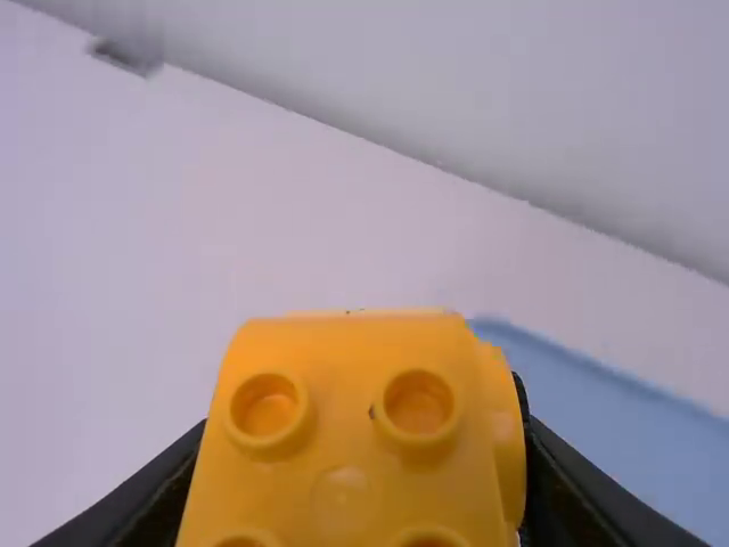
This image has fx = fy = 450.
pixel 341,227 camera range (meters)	0.341
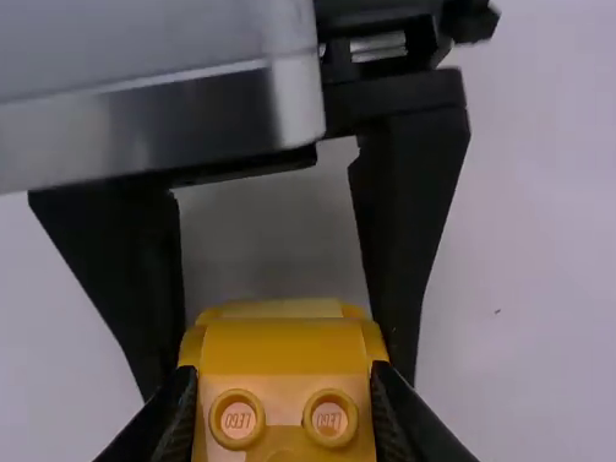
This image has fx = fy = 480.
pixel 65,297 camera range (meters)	0.166
